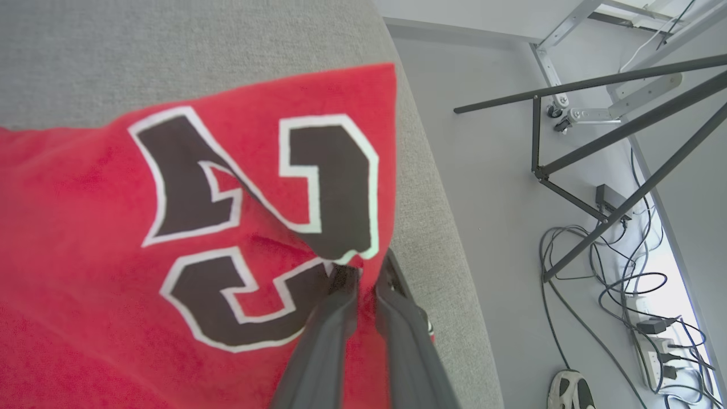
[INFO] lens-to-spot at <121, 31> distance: 18.5 centimetres
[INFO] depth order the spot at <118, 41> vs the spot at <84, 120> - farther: the spot at <118, 41>
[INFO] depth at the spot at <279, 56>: 22.2 centimetres
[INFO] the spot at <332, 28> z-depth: 25.6 centimetres
